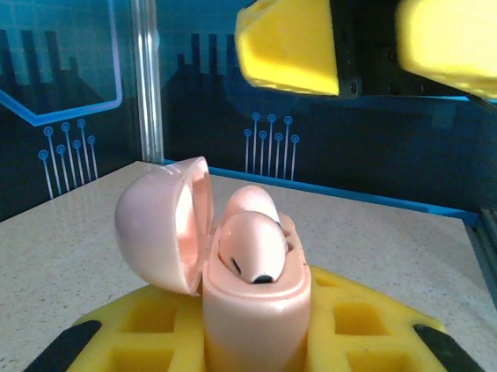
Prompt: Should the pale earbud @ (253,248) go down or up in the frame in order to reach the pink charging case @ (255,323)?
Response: down

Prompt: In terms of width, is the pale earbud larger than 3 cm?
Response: no

